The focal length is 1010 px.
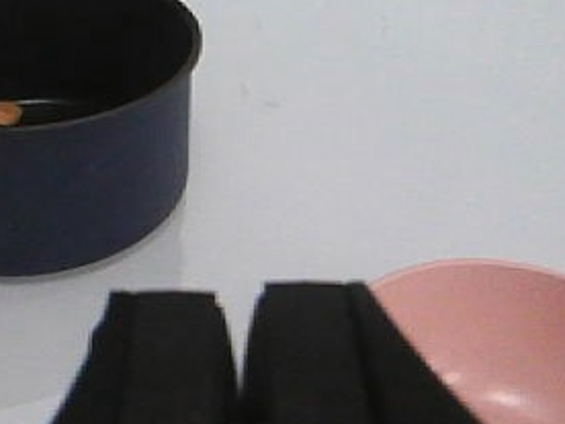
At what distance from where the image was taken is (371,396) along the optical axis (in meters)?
0.093

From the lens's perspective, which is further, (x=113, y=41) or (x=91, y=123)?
(x=113, y=41)

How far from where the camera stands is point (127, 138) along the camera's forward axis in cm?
42.6

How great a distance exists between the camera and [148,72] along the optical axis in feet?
1.771

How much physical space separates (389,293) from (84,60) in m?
0.256

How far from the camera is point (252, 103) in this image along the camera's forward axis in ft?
1.951

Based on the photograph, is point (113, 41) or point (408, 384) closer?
point (408, 384)

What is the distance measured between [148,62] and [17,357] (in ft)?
0.609

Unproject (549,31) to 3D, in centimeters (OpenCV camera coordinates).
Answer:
(18.4, -12.4, 70.0)

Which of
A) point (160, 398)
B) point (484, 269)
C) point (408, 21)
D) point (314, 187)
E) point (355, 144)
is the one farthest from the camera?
point (408, 21)

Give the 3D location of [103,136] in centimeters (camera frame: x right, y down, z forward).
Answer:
(-7.5, -3.1, 41.6)

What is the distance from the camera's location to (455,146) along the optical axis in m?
0.571

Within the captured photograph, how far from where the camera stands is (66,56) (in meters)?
0.559

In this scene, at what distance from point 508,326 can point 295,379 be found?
0.314 m

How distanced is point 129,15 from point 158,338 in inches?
17.91

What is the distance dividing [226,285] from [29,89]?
18.7 cm

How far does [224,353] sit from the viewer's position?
0.317 ft

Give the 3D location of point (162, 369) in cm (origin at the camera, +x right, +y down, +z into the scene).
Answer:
(-1.1, 1.4, 9.3)

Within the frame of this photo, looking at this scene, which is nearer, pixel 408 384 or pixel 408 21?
pixel 408 384

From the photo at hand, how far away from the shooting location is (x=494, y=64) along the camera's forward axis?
65.5 centimetres

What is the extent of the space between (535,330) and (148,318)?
1.032 ft

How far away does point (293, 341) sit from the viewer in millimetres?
101

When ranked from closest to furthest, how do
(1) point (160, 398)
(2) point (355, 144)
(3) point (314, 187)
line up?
(1) point (160, 398) → (3) point (314, 187) → (2) point (355, 144)
